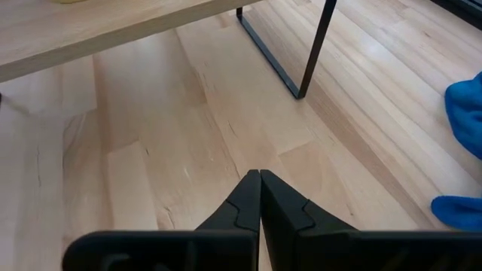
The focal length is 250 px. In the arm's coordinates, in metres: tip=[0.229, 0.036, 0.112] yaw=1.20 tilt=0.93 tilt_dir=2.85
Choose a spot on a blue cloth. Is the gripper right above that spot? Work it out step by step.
Blue cloth: pixel (465, 113)
Spot straight below the gripper: (266, 237)
Error right in the image ≈ 0.216 m
Error up in the image ≈ 0.117 m
Image right, in the arm's axes = (cos(yaw), sin(yaw)) = (cos(1.20), sin(1.20)) = (0.362, 0.932)
Image up, in the arm's axes = (-sin(yaw), cos(yaw)) = (-0.932, 0.362)
Move = error right × image right + error up × image up = 0.216 × (0.362, 0.932) + 0.117 × (-0.932, 0.362) = (-0.031, 0.244) m
New position = tip + move = (0.229, 0.036) + (-0.031, 0.244) = (0.198, 0.280) m
Distance to move = √((-0.031)² + 0.244²) = 0.246 m
Lined up (within 0.02 m)? 0.246 ≥ 0.02, so no
